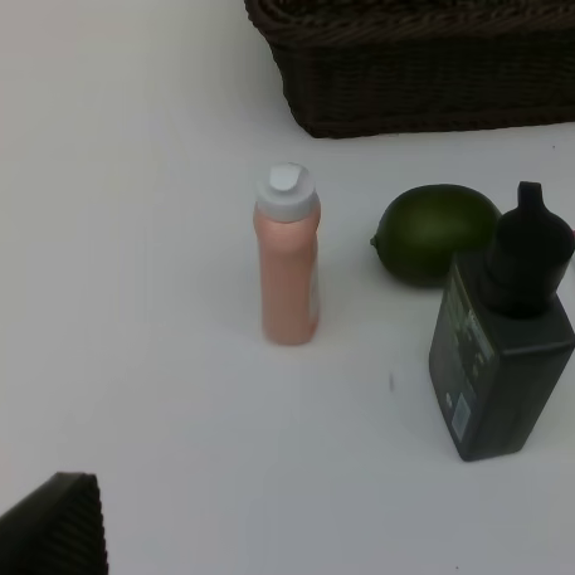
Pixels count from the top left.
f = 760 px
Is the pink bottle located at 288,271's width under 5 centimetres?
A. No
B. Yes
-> B.
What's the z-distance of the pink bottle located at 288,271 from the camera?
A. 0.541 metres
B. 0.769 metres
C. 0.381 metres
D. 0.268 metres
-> C.
